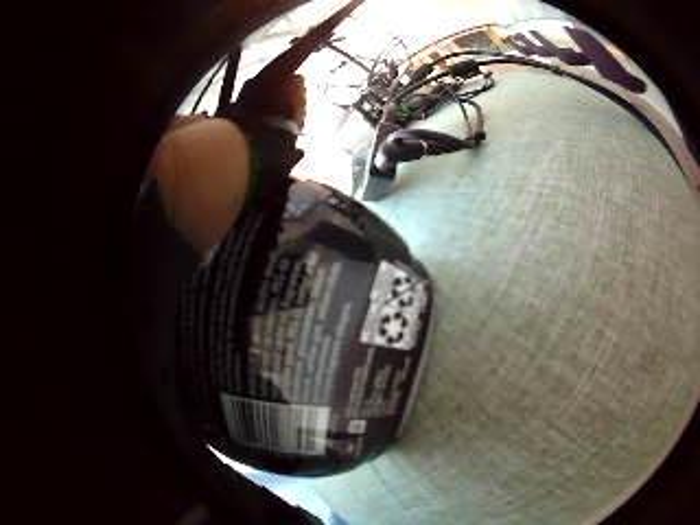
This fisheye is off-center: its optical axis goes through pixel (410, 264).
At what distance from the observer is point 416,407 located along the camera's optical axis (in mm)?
62

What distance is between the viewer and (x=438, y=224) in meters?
0.096

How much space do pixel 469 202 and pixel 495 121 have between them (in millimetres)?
79

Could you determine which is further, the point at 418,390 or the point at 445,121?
the point at 445,121

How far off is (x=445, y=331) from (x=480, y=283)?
0.024m

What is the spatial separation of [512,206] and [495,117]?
93 mm

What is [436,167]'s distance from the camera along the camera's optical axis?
0.119m

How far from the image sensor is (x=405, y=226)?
116 mm

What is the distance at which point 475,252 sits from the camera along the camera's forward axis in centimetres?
7.4

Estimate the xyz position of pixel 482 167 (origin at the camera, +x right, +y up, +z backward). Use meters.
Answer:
(0.041, 0.056, -0.088)

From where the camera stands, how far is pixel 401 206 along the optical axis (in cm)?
13.0

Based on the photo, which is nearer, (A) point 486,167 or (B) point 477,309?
(B) point 477,309

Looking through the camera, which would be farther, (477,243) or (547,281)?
(477,243)

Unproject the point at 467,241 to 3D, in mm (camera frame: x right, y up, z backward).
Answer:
(26, 10, -79)

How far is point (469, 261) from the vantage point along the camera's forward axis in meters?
0.075

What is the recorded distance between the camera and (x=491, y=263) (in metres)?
0.067

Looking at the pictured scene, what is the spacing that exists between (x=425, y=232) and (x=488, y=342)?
0.067 metres

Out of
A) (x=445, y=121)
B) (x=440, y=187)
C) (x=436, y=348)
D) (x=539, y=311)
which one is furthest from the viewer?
(x=445, y=121)

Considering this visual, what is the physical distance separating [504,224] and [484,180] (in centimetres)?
3.2

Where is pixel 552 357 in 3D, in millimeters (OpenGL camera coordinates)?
(44, -29, -39)

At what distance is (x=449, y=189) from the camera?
100 mm

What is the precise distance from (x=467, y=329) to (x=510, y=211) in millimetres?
53

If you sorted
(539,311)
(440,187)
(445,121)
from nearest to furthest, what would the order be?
(539,311) < (440,187) < (445,121)
